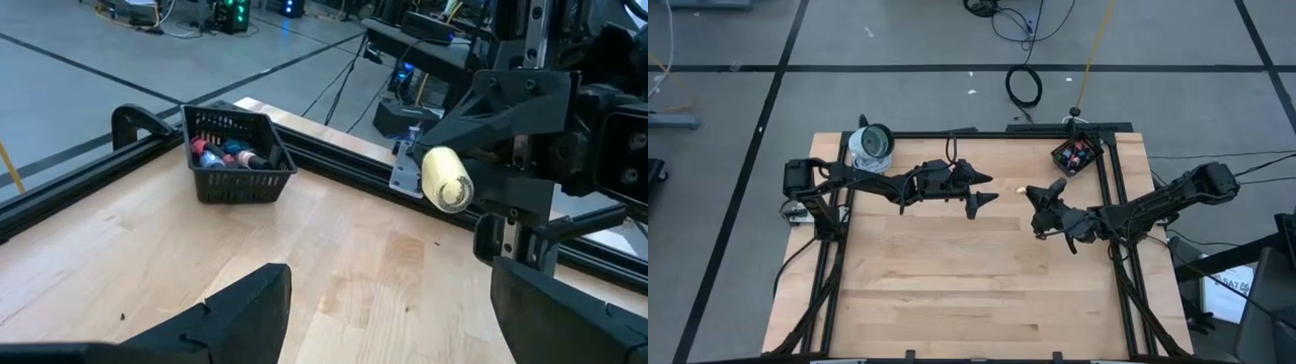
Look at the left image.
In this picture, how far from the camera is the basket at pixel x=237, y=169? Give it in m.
0.414
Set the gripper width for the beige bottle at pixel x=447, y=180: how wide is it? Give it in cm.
2.1
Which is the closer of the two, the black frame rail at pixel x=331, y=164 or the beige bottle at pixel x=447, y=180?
beige bottle
